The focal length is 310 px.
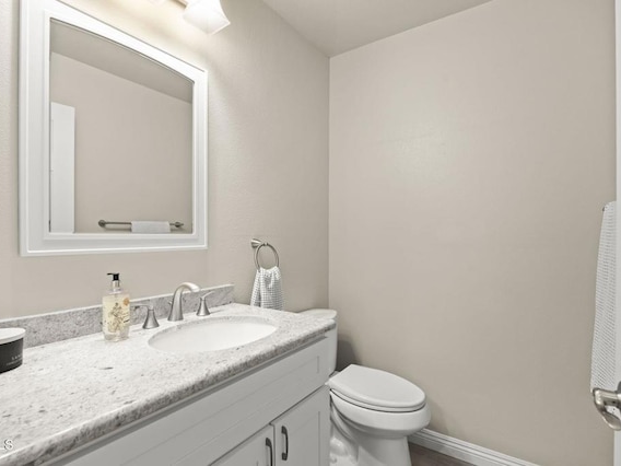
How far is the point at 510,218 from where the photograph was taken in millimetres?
1597

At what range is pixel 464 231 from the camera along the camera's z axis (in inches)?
67.7

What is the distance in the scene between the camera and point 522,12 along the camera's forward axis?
5.13 ft

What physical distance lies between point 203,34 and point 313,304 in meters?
1.57

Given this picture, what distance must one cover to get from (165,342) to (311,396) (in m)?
0.52

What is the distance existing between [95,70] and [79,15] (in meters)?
0.16

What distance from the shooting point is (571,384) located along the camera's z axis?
1.44 metres

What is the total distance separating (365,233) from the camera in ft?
6.74

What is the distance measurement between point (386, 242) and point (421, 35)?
1.25 metres

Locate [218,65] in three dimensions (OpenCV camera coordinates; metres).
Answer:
(-0.42, -0.77, 1.45)

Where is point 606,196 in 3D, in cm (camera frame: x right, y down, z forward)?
(133, -16, 138)

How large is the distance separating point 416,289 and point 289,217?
34.2 inches

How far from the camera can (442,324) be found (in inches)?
69.7

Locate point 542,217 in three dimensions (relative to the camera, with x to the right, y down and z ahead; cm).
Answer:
(114, -8, 152)

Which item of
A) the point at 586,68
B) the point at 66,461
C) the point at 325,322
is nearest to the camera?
the point at 66,461

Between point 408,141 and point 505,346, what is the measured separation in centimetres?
125

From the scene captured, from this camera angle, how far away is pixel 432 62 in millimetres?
1823

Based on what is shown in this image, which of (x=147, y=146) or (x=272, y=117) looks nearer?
(x=147, y=146)

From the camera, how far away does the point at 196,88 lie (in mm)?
1349

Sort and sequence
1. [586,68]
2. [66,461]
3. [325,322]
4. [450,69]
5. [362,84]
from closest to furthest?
[66,461] → [325,322] → [586,68] → [450,69] → [362,84]

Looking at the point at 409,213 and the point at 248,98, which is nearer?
the point at 248,98

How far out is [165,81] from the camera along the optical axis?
49.8 inches

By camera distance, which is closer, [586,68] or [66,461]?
[66,461]
